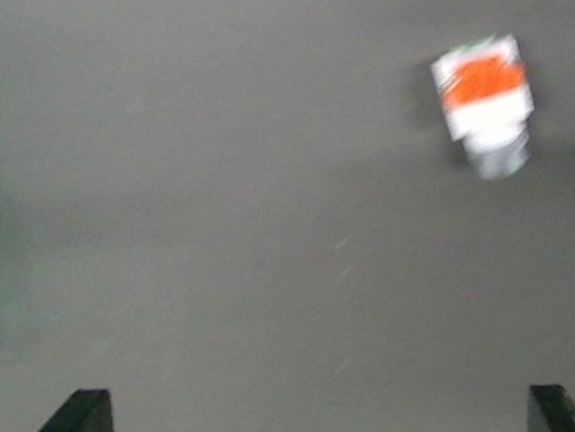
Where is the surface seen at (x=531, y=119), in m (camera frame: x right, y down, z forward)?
(0.126, -0.050, 0.354)

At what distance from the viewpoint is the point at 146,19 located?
0.35 meters

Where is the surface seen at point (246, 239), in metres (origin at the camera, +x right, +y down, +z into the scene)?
(-0.022, 0.012, 0.408)

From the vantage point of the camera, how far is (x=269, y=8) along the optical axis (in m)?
0.34

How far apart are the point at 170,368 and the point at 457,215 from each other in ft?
0.67

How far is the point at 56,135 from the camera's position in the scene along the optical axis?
39.0 centimetres

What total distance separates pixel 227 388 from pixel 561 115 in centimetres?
26.1

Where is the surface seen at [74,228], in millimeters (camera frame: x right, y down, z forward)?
(-118, 6, 416)

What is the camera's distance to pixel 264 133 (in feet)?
1.23

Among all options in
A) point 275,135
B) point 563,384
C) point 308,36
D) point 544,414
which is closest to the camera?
point 544,414

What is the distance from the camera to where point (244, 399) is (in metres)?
0.46

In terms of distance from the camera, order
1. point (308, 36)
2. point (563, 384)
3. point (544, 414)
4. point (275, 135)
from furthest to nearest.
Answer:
point (563, 384), point (275, 135), point (308, 36), point (544, 414)

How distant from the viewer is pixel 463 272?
1.318 feet

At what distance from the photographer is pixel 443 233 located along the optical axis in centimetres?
39.2

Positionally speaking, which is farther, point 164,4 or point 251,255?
point 251,255

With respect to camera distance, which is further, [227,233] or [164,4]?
[227,233]

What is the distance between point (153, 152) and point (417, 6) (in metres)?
0.16

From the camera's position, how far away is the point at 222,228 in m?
0.41

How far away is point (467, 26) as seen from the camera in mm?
336

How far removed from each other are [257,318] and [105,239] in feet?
0.32

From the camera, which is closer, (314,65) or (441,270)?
(314,65)

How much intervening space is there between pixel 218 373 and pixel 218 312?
4.6 cm
